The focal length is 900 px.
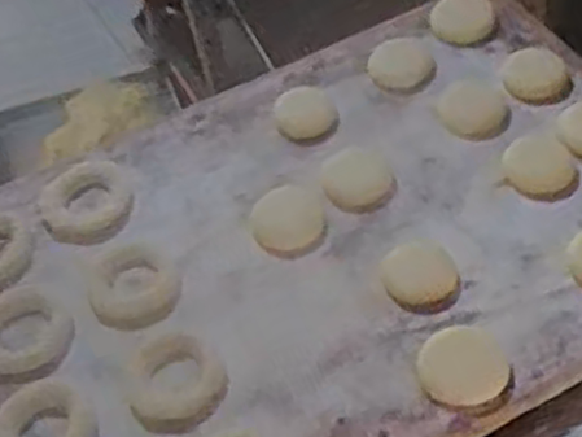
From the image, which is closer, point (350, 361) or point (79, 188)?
point (350, 361)

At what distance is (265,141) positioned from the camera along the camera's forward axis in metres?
0.828

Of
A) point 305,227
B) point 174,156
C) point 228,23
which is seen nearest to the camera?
point 305,227

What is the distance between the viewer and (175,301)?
732 mm

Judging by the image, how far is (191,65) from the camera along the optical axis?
2396mm

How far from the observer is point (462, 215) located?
0.744m

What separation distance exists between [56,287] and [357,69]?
0.346 metres

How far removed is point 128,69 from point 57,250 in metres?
1.886

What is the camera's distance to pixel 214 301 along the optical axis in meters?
0.727

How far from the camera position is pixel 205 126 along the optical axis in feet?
2.798

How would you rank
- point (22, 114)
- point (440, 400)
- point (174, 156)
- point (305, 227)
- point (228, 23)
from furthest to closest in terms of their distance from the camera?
point (22, 114) → point (228, 23) → point (174, 156) → point (305, 227) → point (440, 400)

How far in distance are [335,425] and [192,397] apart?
0.112 metres

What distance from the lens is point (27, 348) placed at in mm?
728

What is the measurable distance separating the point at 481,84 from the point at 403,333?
0.275 m

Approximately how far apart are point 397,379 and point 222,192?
24.7 cm

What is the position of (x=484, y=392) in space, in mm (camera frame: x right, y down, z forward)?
(137, 123, 630)

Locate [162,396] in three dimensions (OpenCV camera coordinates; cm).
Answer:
(-9.6, 13.3, 67.7)

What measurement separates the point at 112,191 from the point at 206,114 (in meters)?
0.116

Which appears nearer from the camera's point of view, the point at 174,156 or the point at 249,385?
the point at 249,385

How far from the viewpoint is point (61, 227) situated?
806 millimetres

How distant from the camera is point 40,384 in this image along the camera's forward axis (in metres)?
0.701

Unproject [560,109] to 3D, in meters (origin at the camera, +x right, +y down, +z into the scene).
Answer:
(0.240, -0.097, 0.795)

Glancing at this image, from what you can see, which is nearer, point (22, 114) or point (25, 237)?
point (25, 237)
